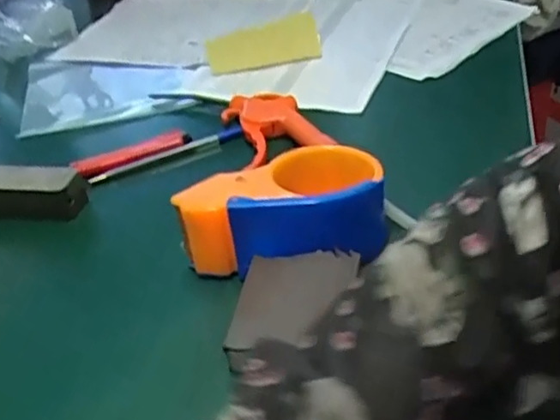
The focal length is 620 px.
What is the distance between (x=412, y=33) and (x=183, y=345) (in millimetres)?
466

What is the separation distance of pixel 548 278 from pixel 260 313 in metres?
0.18

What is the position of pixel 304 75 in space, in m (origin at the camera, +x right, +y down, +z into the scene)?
(0.028, -0.154, 0.710)

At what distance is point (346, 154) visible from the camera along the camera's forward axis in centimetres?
44.0

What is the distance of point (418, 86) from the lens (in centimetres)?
63.5

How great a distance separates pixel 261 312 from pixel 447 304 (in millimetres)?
157

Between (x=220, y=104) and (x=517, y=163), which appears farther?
(x=220, y=104)

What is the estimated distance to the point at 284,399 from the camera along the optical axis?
0.23m

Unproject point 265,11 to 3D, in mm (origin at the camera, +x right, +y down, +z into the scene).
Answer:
(-22, -293, 918)

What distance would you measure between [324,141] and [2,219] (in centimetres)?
28.4

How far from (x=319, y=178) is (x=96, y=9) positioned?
75.7 cm

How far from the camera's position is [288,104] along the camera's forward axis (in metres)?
0.57

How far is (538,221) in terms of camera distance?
22.9 centimetres

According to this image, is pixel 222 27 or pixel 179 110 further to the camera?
pixel 222 27

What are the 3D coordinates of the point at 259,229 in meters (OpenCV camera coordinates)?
(-0.013, 0.012, 0.402)

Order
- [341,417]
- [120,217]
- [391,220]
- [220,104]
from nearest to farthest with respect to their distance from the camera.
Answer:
[341,417]
[391,220]
[120,217]
[220,104]

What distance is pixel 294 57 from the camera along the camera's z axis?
2.277 ft

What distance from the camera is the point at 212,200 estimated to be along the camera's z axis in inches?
15.80

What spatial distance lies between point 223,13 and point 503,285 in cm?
82.2

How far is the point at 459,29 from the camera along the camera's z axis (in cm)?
71.1

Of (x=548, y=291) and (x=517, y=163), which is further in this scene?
(x=517, y=163)

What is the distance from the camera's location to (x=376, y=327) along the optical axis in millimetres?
236

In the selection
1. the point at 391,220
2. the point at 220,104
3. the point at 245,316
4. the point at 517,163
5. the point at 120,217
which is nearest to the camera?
the point at 517,163
